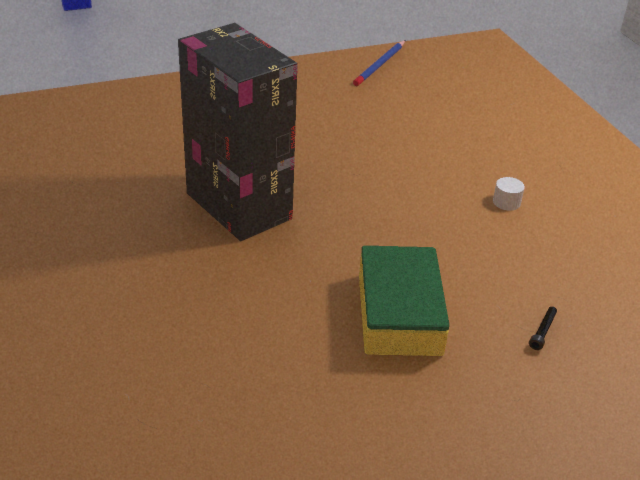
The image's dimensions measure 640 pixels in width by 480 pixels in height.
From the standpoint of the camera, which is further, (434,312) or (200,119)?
(200,119)

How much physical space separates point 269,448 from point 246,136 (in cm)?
27.2

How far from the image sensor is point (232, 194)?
2.719 feet

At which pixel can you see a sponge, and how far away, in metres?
[402,301], 0.744 metres

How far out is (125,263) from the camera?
82.0 cm

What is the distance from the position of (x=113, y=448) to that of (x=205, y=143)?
302 mm

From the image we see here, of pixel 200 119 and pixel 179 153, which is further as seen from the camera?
pixel 179 153

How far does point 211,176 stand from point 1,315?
0.225 meters

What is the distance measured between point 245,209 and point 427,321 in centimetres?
21.0

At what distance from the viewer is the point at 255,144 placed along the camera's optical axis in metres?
0.797

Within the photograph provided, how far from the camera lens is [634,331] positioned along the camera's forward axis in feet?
2.559

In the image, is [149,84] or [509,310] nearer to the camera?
[509,310]

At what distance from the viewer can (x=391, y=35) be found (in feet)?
8.893

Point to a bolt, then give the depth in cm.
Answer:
(542, 329), 76.3 cm

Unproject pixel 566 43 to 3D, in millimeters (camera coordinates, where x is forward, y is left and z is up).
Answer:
(2721, -742, 591)

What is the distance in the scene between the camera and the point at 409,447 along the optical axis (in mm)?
671

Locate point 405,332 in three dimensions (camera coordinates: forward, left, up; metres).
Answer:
(0.726, -0.069, -0.074)

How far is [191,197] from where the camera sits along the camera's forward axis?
0.902 metres

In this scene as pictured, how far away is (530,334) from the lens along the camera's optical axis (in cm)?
77.1
